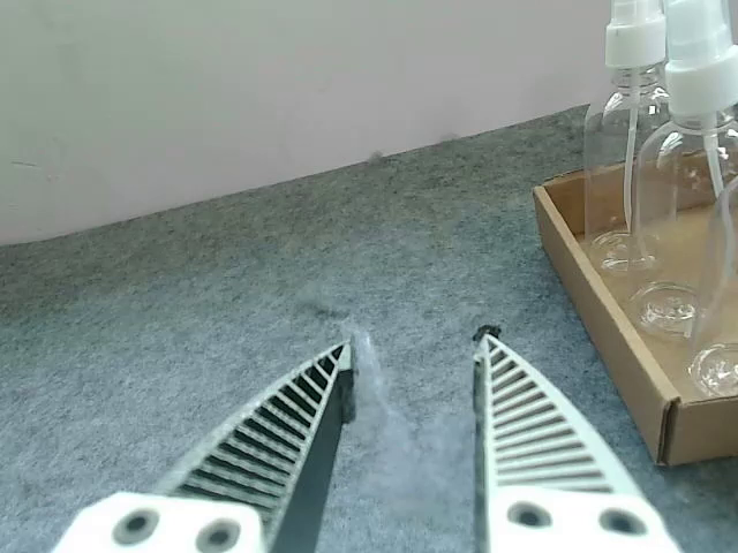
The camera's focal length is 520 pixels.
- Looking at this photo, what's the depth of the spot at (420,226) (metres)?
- About 0.364 metres
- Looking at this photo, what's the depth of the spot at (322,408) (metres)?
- About 0.112 metres
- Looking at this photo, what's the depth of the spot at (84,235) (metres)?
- About 0.495 metres
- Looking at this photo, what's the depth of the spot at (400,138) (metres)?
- About 0.451 metres
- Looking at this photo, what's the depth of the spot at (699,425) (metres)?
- About 0.180 metres
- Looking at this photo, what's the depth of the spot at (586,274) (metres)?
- About 0.229 metres
